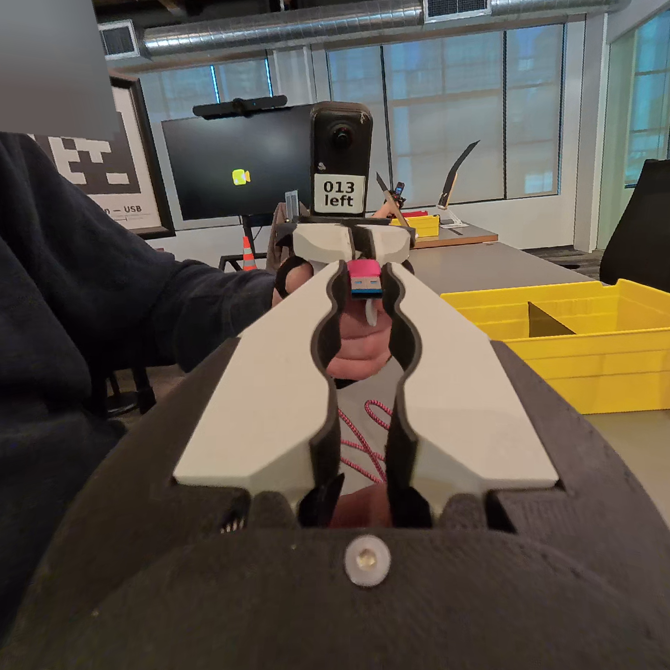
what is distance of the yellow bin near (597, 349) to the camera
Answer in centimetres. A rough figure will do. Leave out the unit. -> 37
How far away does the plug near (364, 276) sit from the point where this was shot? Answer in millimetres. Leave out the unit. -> 147
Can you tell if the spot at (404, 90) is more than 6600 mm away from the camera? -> no
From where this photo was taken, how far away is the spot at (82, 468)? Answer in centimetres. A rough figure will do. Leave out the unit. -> 33
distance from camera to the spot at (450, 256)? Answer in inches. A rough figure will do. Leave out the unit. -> 62
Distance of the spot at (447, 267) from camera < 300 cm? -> yes
